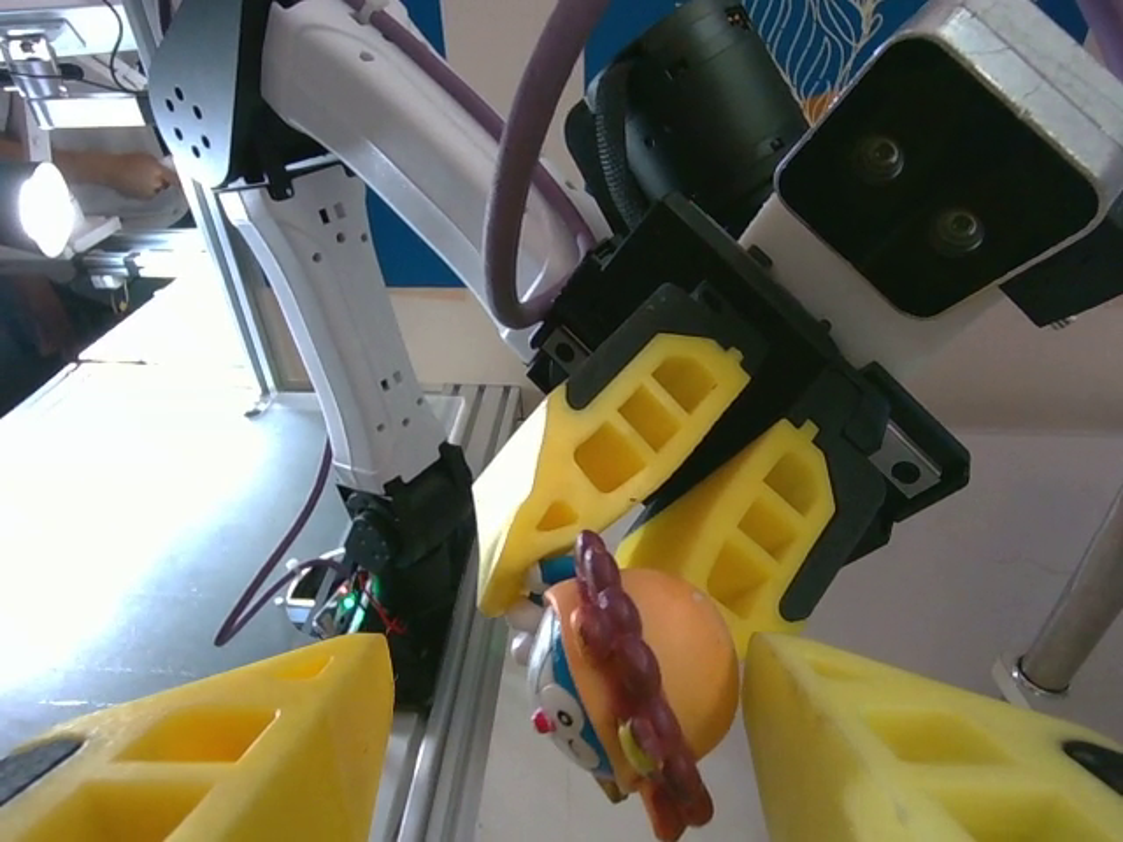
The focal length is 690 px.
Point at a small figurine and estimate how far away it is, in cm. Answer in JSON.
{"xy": [629, 656], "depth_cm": 7.8}
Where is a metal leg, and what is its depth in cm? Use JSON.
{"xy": [1090, 606], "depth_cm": 36.5}
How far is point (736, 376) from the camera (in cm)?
13.5
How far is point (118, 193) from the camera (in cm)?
130.1
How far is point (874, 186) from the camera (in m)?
0.124
